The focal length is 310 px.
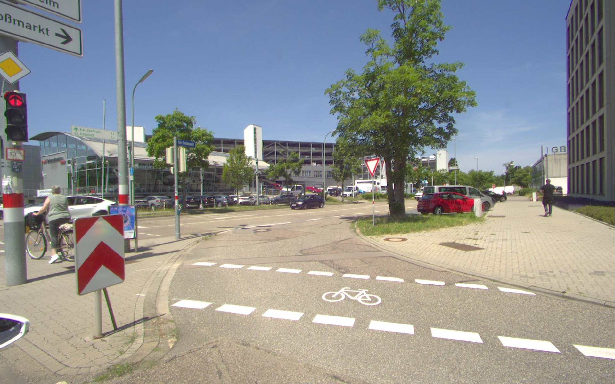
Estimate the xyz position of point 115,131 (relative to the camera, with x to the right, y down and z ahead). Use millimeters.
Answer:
(-5212, -1735, 8516)

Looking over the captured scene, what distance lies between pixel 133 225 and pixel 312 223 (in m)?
10.0

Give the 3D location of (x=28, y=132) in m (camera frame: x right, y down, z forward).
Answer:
(-4.80, -1.07, 5.40)

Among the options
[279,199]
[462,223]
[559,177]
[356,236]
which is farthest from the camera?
[559,177]

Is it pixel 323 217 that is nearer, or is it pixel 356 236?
pixel 356 236

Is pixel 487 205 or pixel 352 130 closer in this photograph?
pixel 352 130

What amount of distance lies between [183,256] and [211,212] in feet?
61.6

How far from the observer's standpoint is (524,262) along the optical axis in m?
7.04

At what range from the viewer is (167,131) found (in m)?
23.6

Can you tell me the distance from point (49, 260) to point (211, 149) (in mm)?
20957

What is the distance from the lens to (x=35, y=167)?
60.4 metres

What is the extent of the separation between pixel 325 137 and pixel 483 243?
3276 cm

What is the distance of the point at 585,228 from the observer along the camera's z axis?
11.4 metres

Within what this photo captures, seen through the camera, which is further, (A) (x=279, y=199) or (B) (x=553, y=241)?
(A) (x=279, y=199)

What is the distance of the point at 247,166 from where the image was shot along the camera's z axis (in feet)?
117

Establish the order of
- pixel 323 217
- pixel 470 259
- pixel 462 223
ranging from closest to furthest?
1. pixel 470 259
2. pixel 462 223
3. pixel 323 217

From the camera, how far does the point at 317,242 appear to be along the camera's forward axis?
1044 cm

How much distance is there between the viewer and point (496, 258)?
296 inches

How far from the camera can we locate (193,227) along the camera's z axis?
49.9 ft

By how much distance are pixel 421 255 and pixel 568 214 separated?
14857 mm

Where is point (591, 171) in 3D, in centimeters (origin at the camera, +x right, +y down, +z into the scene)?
(2718, -247, 3016)

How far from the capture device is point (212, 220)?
19159 mm

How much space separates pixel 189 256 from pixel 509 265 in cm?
759
